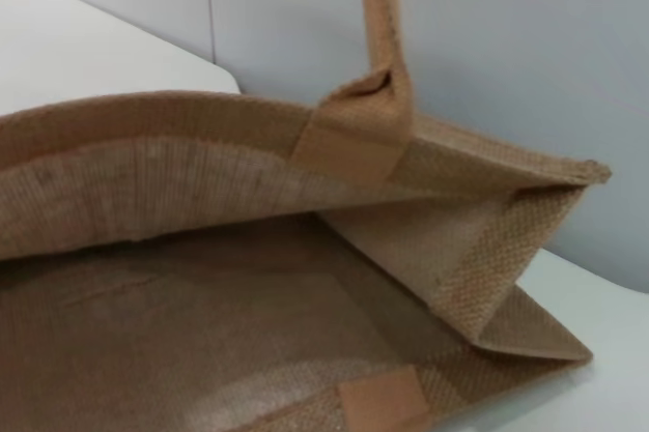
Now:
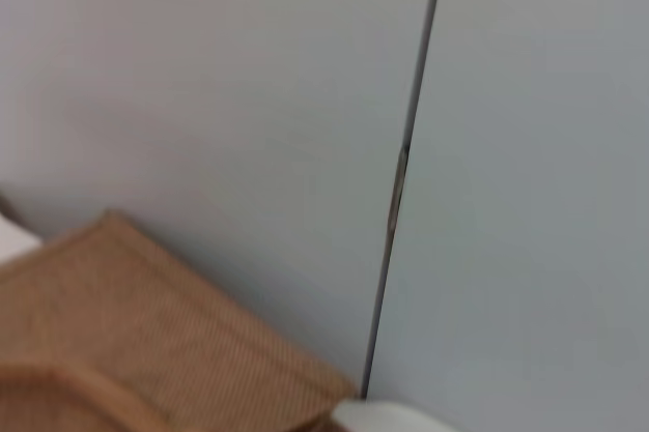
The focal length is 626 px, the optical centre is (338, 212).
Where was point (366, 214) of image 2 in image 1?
out of view
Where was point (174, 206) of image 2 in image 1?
[452, 67]
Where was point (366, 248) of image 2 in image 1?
out of view
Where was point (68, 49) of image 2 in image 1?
out of view
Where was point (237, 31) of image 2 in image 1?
out of view
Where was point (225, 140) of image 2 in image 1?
out of view
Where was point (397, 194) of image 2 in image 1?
out of view
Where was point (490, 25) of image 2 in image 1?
out of view
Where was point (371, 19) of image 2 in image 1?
out of view
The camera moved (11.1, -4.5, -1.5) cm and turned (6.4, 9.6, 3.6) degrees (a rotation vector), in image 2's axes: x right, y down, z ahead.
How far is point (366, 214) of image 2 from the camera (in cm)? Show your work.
Match in image 1: out of view, so can't triangulate
Depth ≈ 34.2 cm
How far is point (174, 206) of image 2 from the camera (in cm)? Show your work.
Match in image 1: (452, 67)
Lens distortion: small
Without the rotation = (452, 67) rotated by (-6.4, -9.6, -3.6) degrees = (338, 137)
Shift in x = 338 − 174 = 164 px
Pixels from centre = 338 − 338 = 0 px
Depth = (focal length × move right − pixels from centre × move ahead) / shift = (626 × 11.1 − 0 × (-1.5)) / 164 = (6948.6 − 0) / 164 = 6948.6 / 164 = 42.4 cm
